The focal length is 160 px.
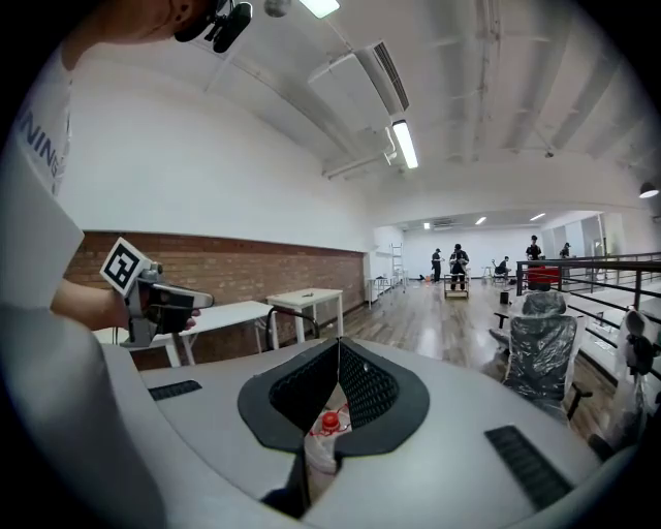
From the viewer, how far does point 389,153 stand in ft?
6.598

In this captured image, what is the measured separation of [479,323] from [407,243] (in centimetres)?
438.6

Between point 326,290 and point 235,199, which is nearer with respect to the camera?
point 235,199

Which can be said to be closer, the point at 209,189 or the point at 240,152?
the point at 209,189

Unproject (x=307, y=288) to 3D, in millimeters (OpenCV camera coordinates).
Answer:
(-482, 377, 2371)

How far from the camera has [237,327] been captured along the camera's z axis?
1.435 metres

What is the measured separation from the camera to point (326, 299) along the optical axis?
1.836m

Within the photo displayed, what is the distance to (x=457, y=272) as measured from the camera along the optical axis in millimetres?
3884

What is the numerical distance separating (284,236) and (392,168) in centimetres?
292.2

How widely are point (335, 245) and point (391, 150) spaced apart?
1.804 meters

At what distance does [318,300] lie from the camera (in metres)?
1.696

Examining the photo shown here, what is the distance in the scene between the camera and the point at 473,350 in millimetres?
1376

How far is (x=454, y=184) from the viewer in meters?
2.810

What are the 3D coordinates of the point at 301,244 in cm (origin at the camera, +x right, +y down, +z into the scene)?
(-51.8, -28.0, 211.8)

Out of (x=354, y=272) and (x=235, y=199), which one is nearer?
(x=235, y=199)

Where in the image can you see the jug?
[328, 426]

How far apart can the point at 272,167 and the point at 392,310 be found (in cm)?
353.4

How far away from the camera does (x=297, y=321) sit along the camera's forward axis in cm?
147.6
